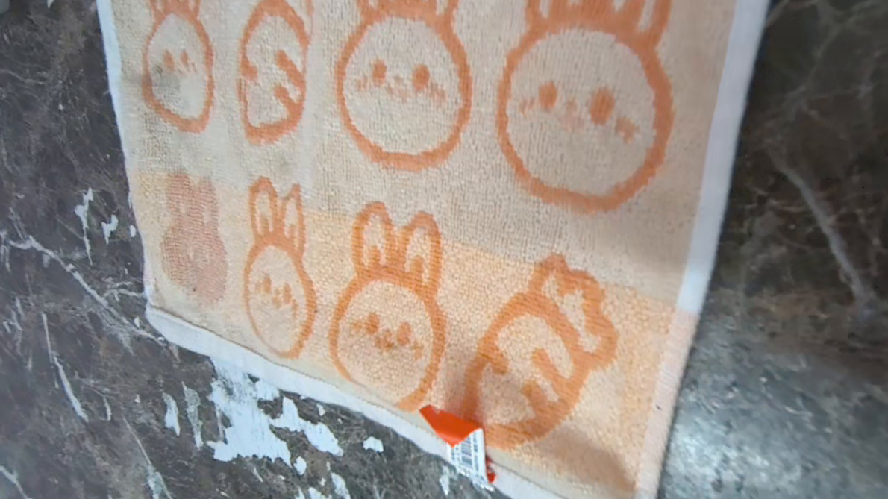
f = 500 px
Measured along its longest side, the orange bunny at <386, 334> is about 6.4 cm.
Between the orange bunny at <386, 334> and the towel at <431, 32>, the one that comes first in depth is the towel.
The towel at <431, 32> and the orange bunny at <386, 334> sit about 9.4 cm from each other.
